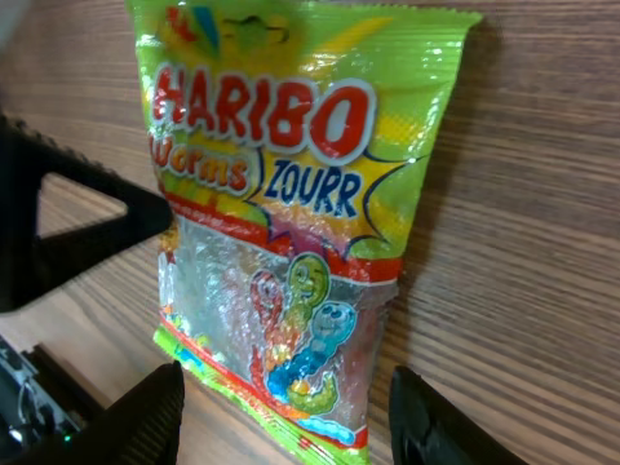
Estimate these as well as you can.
depth of the point at (461, 178)
Answer in metres.
Answer:
0.133m
As seen in the photo, which lies farther from the camera: the point at (40, 315) or the point at (473, 226)?
Answer:
The point at (40, 315)
i need the depth for the point at (106, 314)
Answer in metres.
Answer:
0.319m
Who's farther from the camera here, the point at (517, 96) or the point at (145, 178)?
Answer:
The point at (145, 178)
